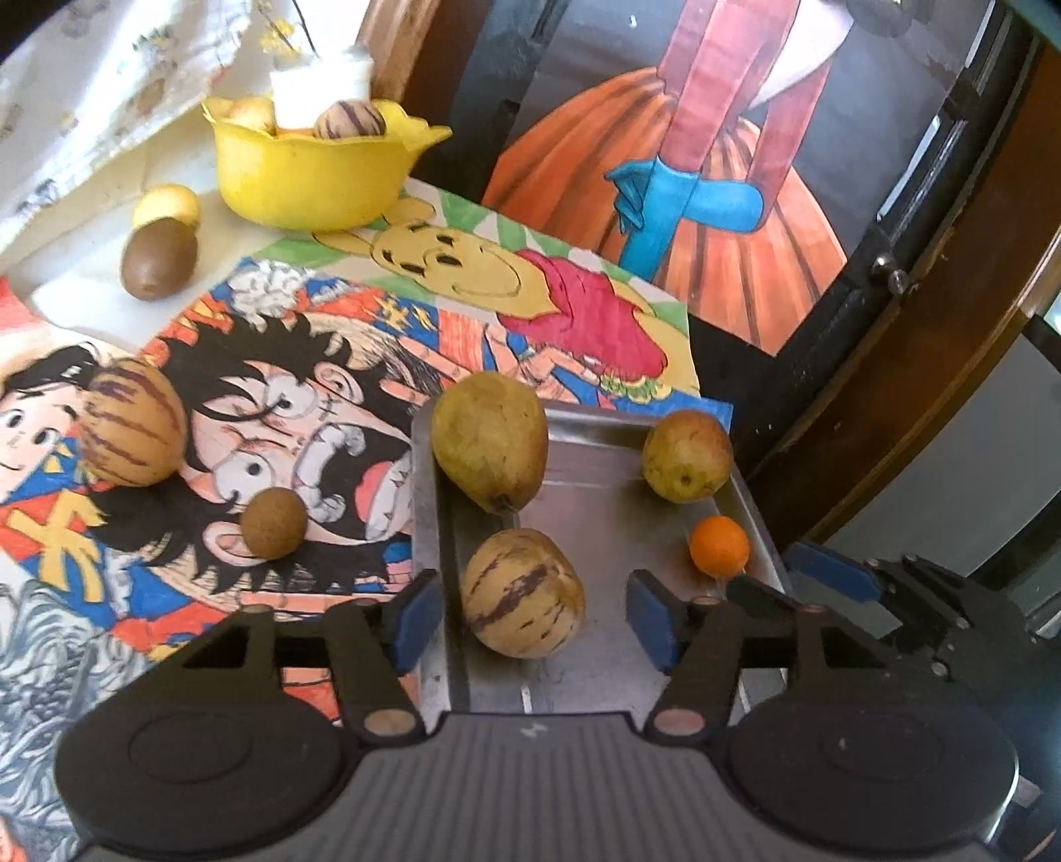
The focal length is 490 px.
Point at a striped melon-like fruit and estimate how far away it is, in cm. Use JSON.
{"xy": [524, 594], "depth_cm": 16.4}
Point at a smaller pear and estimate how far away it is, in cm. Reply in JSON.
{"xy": [687, 454], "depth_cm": 25.1}
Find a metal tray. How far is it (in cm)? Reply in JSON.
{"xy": [743, 494], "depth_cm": 29.3}
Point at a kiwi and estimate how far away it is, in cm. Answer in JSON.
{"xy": [158, 258], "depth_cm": 21.9}
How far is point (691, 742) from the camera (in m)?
0.056
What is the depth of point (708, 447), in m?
0.253
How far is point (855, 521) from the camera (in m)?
0.688
